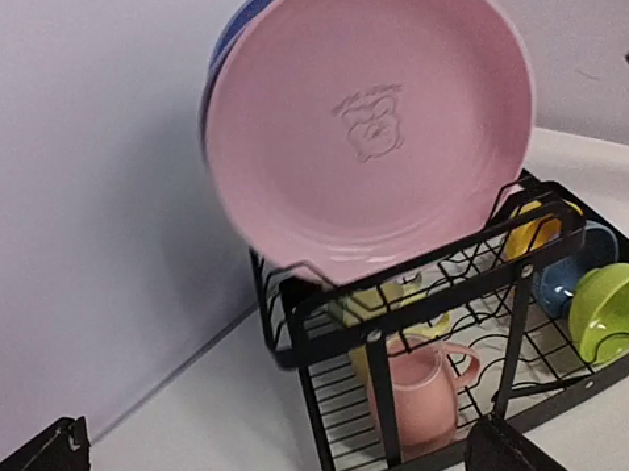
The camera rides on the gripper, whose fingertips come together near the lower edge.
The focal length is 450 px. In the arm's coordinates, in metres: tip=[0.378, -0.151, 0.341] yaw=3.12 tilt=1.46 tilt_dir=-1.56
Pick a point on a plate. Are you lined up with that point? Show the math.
Plate: at (371, 109)
Where the gripper would land if it went straight down: below the image
Error right in the image ≈ 0.056 m
Error up in the image ≈ 0.196 m
Image right, in the arm's axes = (cos(yaw), sin(yaw)) = (cos(3.12), sin(3.12)) = (-1.000, 0.022)
Image up, in the arm's axes = (-sin(yaw), cos(yaw)) = (-0.022, -1.000)
Move = error right × image right + error up × image up = 0.056 × (-1.000, 0.022) + 0.196 × (-0.022, -1.000) = (-0.060, -0.195) m
New position = tip + move = (0.378, -0.151) + (-0.060, -0.195) = (0.318, -0.346) m
Distance to move = √((-0.060)² + (-0.195)²) = 0.204 m
Lined up (within 0.02 m)? 0.204 ≥ 0.02, so no
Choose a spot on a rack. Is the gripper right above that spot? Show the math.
Rack: at (534, 378)
Where the gripper would land if it went straight down: below the image
Error right in the image ≈ 0.172 m
Error up in the image ≈ 0.191 m
Image right, in the arm's axes = (cos(yaw), sin(yaw)) = (cos(3.12), sin(3.12)) = (-1.000, 0.022)
Image up, in the arm's axes = (-sin(yaw), cos(yaw)) = (-0.022, -1.000)
Move = error right × image right + error up × image up = 0.172 × (-1.000, 0.022) + 0.191 × (-0.022, -1.000) = (-0.176, -0.187) m
New position = tip + move = (0.378, -0.151) + (-0.176, -0.187) = (0.202, -0.338) m
Distance to move = √((-0.176)² + (-0.187)²) = 0.257 m
Lined up (within 0.02 m)? 0.257 ≥ 0.02, so no
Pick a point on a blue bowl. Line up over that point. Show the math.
Blue bowl: at (555, 283)
Where the gripper would land if it went straight down: below the image
Error right in the image ≈ 0.226 m
Error up in the image ≈ 0.266 m
Image right, in the arm's axes = (cos(yaw), sin(yaw)) = (cos(3.12), sin(3.12)) = (-1.000, 0.022)
Image up, in the arm's axes = (-sin(yaw), cos(yaw)) = (-0.022, -1.000)
Move = error right × image right + error up × image up = 0.226 × (-1.000, 0.022) + 0.266 × (-0.022, -1.000) = (-0.232, -0.261) m
New position = tip + move = (0.378, -0.151) + (-0.232, -0.261) = (0.146, -0.412) m
Distance to move = √((-0.232)² + (-0.261)²) = 0.349 m
Already lined up (within 0.02 m)? 0.349 ≥ 0.02, so no
